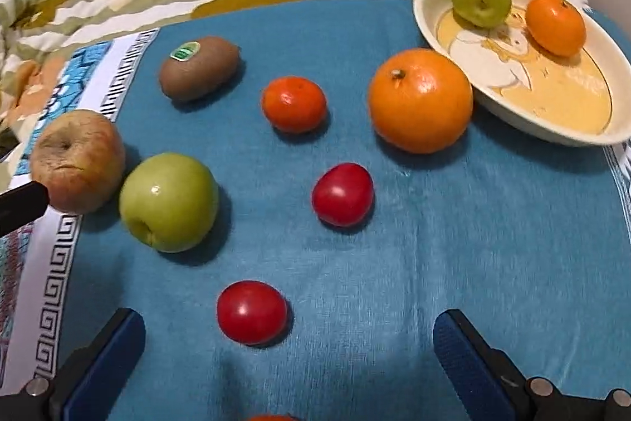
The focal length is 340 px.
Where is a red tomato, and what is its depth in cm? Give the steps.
Position in the image: (251, 311)
Endpoints: (216, 313), (287, 313)
Span in the image = 287 - 216 = 71 px
True span: about 3.3 cm
Distance from the camera = focal length * true span / span in the image = 340 * 3.3 / 71 = 15.8 cm
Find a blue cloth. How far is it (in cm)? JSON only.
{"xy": [510, 228], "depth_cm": 16.3}
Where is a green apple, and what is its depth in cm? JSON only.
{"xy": [170, 196], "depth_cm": 16.0}
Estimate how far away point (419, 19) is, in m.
0.19
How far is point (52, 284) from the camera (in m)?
0.21
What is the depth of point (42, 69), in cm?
72.8
